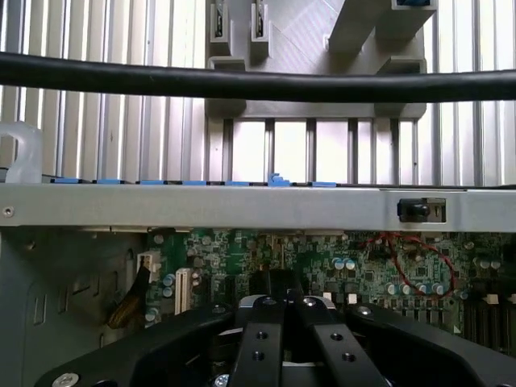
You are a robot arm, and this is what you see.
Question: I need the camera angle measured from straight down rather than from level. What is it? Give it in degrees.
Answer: around 4°

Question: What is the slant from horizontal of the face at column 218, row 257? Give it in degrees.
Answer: around 2°

